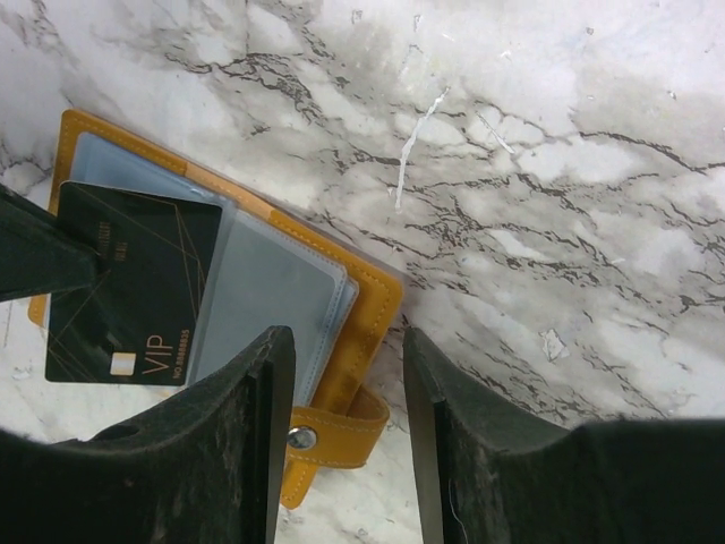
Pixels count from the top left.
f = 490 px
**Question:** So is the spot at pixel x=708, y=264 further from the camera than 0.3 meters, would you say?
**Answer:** no

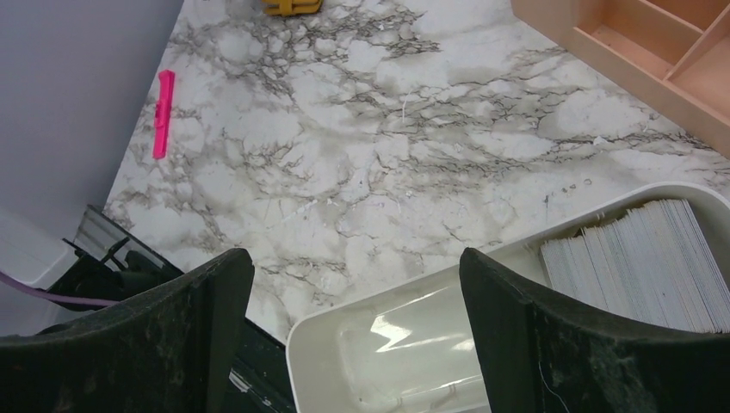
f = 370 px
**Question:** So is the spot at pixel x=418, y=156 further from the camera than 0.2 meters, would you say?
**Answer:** yes

